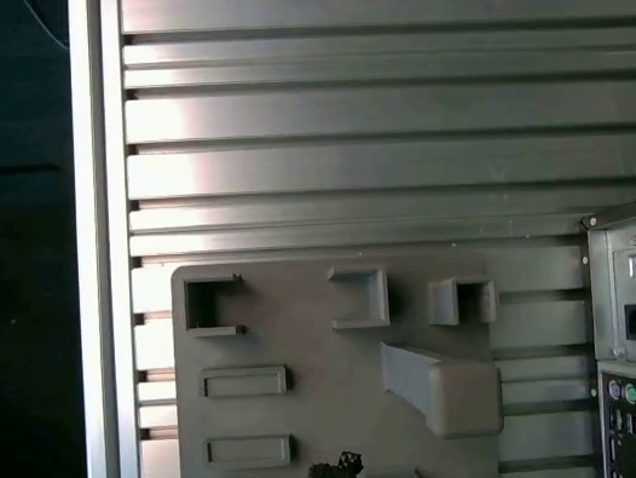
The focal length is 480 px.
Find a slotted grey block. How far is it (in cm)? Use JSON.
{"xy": [455, 392], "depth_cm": 19.0}
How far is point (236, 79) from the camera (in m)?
0.34
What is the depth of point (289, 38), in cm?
34.1
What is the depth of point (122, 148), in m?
0.34
